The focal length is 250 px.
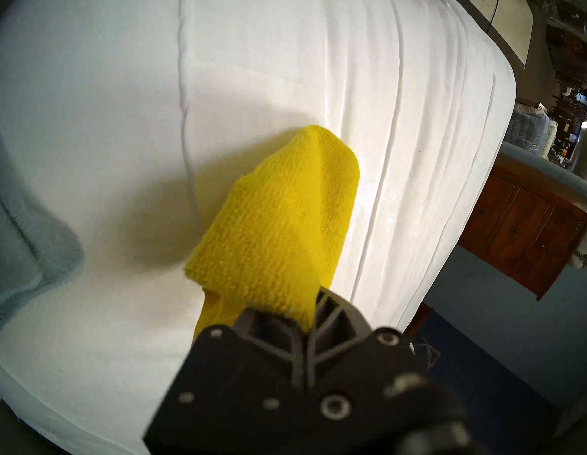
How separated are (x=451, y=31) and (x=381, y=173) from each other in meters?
0.230

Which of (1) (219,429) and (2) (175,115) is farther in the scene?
(2) (175,115)

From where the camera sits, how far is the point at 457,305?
7.055 feet

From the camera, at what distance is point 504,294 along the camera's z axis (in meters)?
1.747

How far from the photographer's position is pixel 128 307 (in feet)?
0.609

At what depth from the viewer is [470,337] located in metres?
2.119

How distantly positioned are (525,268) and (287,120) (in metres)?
1.819

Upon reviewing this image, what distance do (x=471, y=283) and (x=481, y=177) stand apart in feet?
5.963

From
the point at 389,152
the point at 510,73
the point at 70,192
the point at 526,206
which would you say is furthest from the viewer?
the point at 526,206

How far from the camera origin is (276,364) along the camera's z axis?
7.2 cm

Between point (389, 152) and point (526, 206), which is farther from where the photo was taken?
point (526, 206)

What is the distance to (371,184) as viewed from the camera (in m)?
0.309

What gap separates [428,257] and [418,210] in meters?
0.309

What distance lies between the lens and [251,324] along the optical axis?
0.283 feet

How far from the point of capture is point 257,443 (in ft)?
0.145

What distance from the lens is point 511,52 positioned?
2246mm

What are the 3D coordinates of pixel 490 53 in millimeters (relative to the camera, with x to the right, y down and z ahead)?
(392, -344, 378)

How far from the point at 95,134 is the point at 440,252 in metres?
0.863

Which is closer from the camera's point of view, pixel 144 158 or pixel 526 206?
pixel 144 158

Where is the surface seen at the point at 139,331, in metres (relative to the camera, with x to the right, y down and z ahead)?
(-0.137, 0.093, 0.204)

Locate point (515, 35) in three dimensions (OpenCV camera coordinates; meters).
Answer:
(2.763, -2.376, 2.122)

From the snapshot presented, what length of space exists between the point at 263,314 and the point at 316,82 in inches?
7.33

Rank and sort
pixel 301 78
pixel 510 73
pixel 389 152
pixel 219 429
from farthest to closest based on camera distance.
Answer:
1. pixel 510 73
2. pixel 389 152
3. pixel 301 78
4. pixel 219 429
